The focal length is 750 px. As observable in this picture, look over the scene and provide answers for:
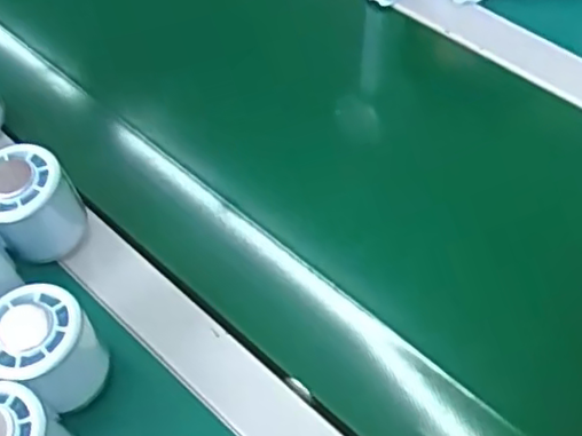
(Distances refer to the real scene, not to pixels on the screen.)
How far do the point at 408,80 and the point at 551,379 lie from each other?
0.452m

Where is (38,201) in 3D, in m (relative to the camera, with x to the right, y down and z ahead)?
(-0.154, -0.010, 0.448)

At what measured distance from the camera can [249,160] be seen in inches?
60.12

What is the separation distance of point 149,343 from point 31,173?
129 millimetres

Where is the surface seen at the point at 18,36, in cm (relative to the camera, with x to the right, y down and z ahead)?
(-55.3, -36.9, 151.6)

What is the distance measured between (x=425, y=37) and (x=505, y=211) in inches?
12.05

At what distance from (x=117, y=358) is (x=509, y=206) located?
1.871 feet

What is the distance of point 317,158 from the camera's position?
1.435 meters

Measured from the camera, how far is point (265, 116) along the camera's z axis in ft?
4.805

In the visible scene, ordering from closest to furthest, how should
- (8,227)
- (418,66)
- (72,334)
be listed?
1. (72,334)
2. (8,227)
3. (418,66)

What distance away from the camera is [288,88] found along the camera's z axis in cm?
145.3

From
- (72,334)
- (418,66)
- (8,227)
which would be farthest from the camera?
(418,66)

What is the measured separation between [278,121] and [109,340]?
3.476 feet

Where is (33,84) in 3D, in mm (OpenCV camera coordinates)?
(-534, -277, 1545)

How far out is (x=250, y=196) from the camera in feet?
5.091

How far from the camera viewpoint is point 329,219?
1.519 metres

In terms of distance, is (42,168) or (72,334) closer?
(72,334)

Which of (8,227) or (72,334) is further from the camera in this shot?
(8,227)

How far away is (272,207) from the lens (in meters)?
1.527

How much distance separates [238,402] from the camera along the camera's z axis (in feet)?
1.409

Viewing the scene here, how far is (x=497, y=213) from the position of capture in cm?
89.8

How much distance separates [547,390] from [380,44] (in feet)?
1.699
